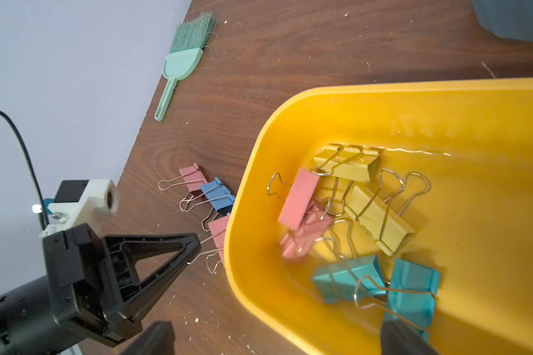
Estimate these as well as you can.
| 3D distance between the pink clip at (306, 180) and the yellow clip at (350, 163) | 4.1 centimetres |
| length (the yellow clip at (350, 163)) | 5.4 centimetres |
| farthest of the pink clip at (306, 180) and the green brush | the green brush |
| the yellow clip at (350, 163) distance to camera | 22.3 centimetres |
